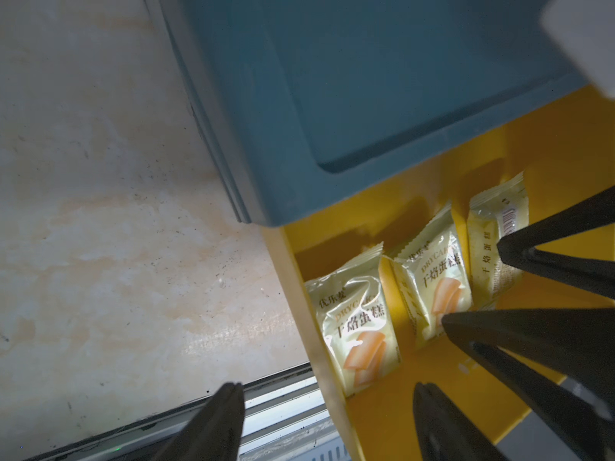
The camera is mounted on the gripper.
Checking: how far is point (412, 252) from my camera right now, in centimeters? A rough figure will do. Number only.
15
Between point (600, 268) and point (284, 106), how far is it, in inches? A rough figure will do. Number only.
6
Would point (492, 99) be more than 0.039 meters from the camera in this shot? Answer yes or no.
Yes.
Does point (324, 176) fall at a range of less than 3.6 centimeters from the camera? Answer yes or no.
No.
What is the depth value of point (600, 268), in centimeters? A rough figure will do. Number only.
11
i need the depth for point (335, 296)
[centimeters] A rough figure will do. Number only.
14
